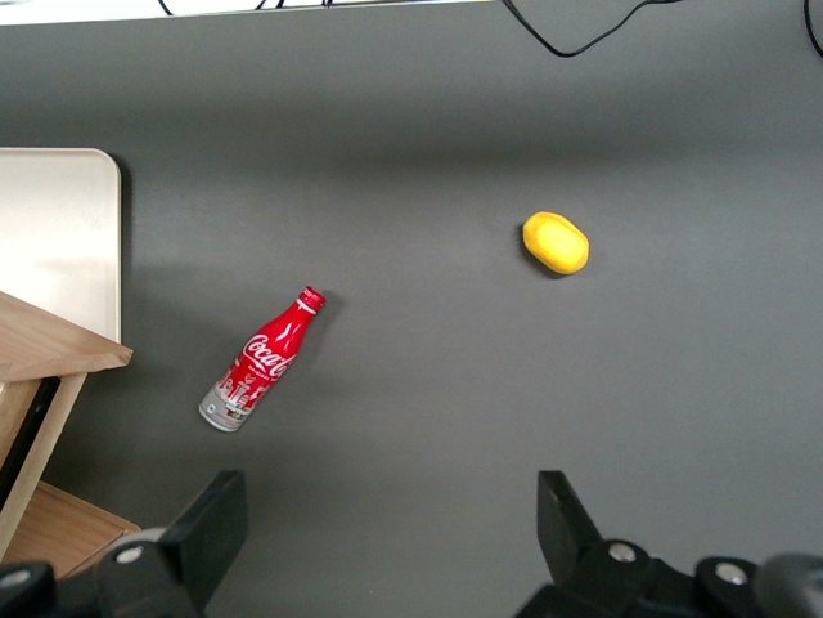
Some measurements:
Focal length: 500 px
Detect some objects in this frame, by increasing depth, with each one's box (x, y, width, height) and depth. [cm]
- wooden shelf: [0, 292, 132, 90]; 36.7 cm
- yellow lemon: [522, 211, 67, 63]; 55.3 cm
- wooden shelf: [3, 482, 137, 95]; 55.7 cm
- red Coca-Cola bottle: [199, 287, 126, 144]; 55.9 cm
- white tray: [0, 148, 121, 194]; 60.6 cm

